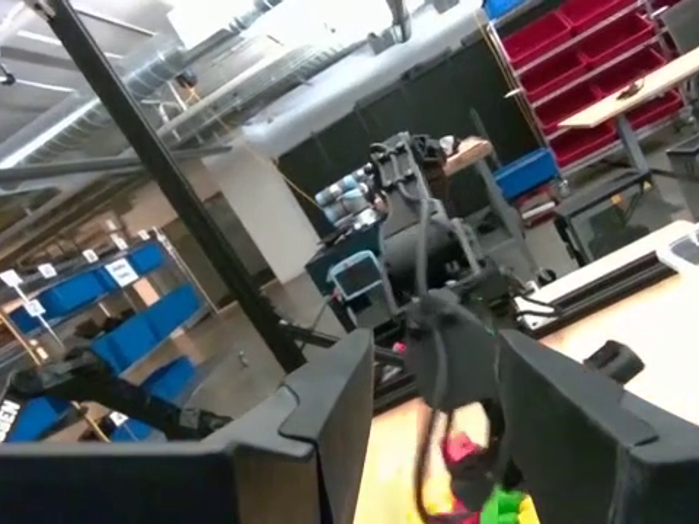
<question>From where the camera stands, is the spot at (648, 45) or the spot at (6, 323) closer? Return JSON.</question>
<answer>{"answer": "spot at (6, 323)"}</answer>
<question>From where the camera stands, is the spot at (325, 486) or the spot at (208, 191) closer? Return JSON.</question>
<answer>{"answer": "spot at (325, 486)"}</answer>
<question>From where the camera stands, is the spot at (548, 440) or the spot at (12, 280) closer? Return JSON.</question>
<answer>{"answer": "spot at (548, 440)"}</answer>
<question>what is distance of the spot at (573, 351) to the camera
[m] Return JSON.</question>
<answer>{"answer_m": 0.69}</answer>
